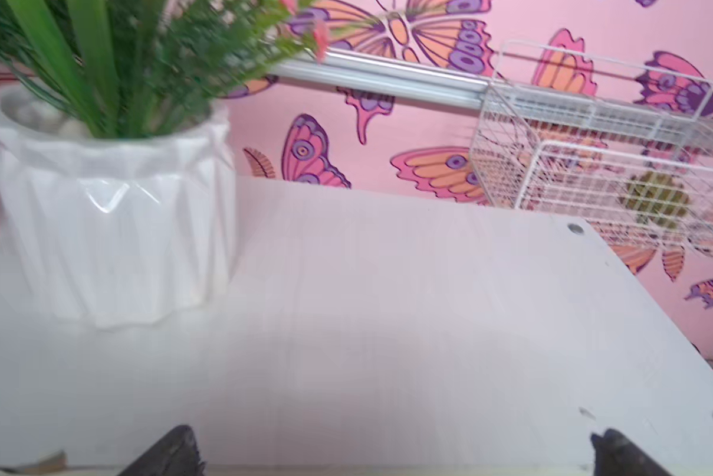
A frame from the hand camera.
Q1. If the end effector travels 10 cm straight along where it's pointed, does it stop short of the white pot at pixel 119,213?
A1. no

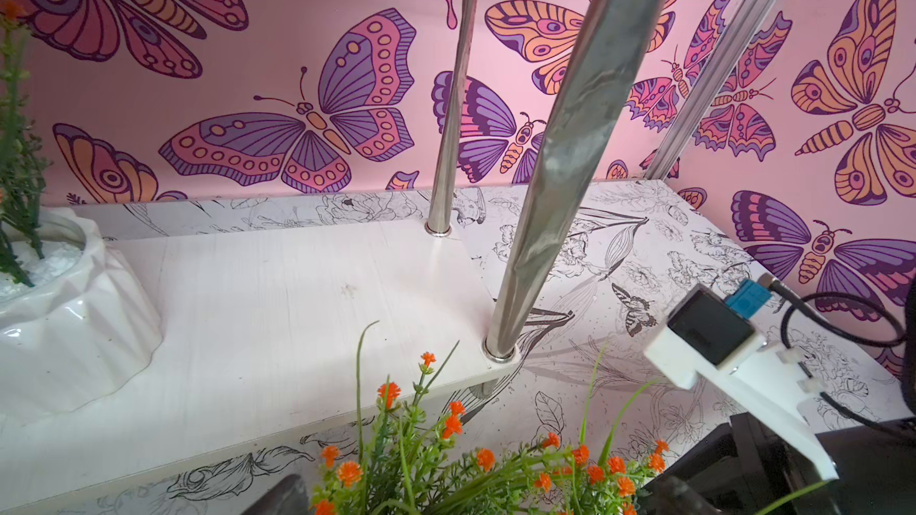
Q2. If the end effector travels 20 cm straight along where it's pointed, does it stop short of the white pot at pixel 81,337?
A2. no

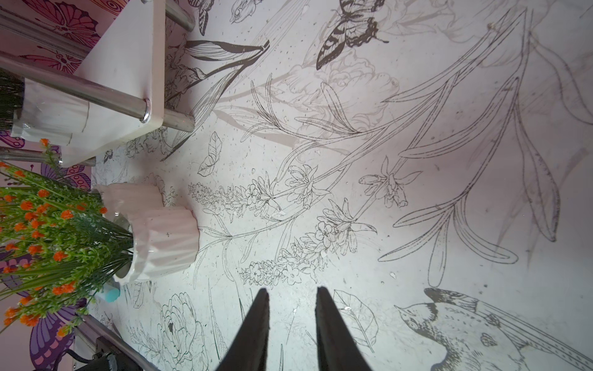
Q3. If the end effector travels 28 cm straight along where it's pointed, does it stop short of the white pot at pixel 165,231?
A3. no

